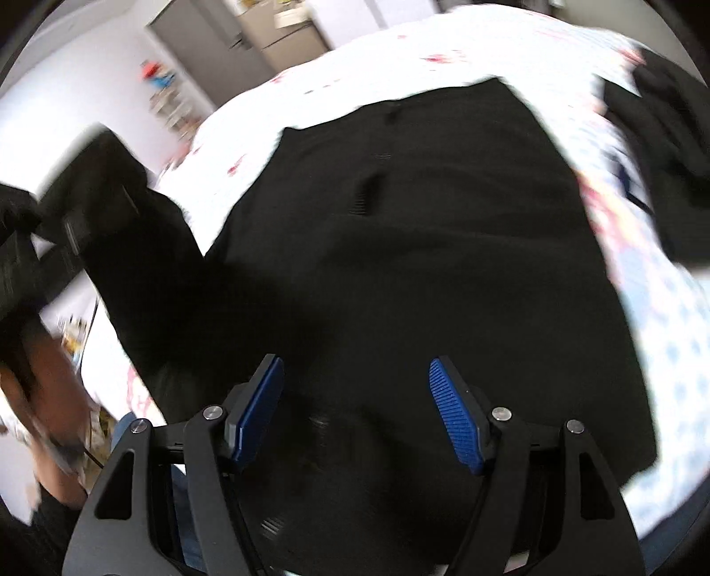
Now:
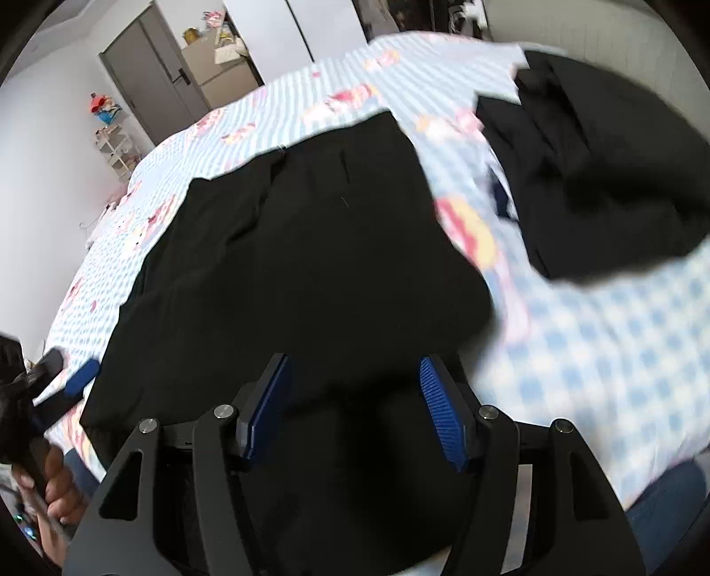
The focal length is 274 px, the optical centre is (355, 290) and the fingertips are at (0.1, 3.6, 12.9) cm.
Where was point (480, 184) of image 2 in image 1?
[606, 163]
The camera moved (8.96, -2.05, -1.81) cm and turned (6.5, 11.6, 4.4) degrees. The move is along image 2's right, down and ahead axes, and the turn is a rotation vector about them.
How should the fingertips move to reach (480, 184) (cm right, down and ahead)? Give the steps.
Same point in image 1: (606, 163)
Lens distortion: too large to triangulate
Depth by eye ≈ 26.5 cm
Right of the camera ≈ 13.9 cm
Down from the camera ≈ -11.8 cm
Offset = (right, down, depth) - fingertips = (13.9, -11.8, 26.5) - (0.1, 3.6, 12.9) = (13.8, -15.4, 13.6) cm
Between the fingers? no
